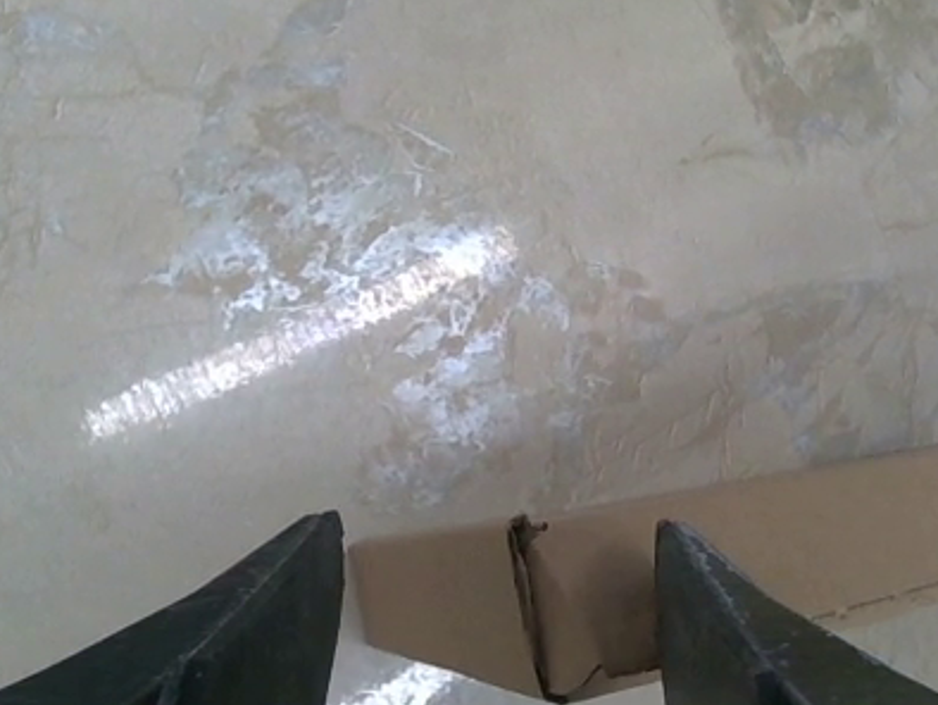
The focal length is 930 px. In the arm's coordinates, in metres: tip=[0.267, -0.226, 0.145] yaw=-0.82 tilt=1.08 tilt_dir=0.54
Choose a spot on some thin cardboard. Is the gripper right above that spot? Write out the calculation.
Thin cardboard: pixel (534, 606)
Spot straight below the gripper: (340, 552)
Error right in the picture ≈ 0.009 m
Error up in the picture ≈ -0.011 m
Picture right, in the arm's axes = (cos(yaw), sin(yaw)) = (cos(-0.82), sin(-0.82)) = (0.682, -0.731)
Picture up, in the arm's axes = (-sin(yaw), cos(yaw)) = (0.731, 0.682)
Move = error right × picture right + error up × picture up = 0.009 × (0.682, -0.731) + (-0.011) × (0.731, 0.682) = (-0.002, -0.014) m
Target = tip + move = (0.267, -0.226) + (-0.002, -0.014) = (0.265, -0.240) m
Distance to move = √((-0.002)² + (-0.014)²) = 0.014 m
Lined up (within 0.02 m)? 0.014 < 0.02, so yes
